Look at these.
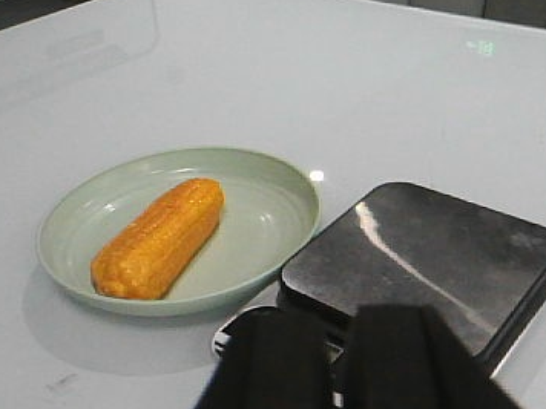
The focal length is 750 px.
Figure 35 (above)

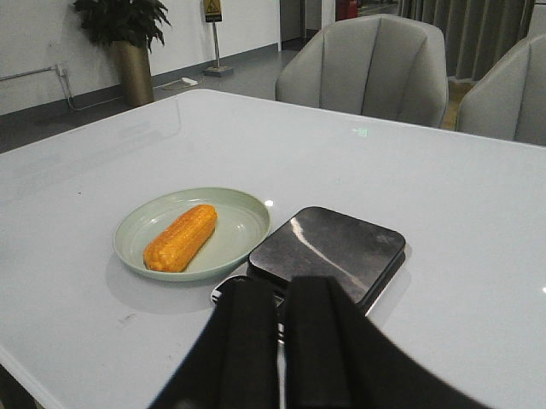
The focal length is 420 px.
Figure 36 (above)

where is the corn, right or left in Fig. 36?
Left
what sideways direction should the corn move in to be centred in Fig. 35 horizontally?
Right
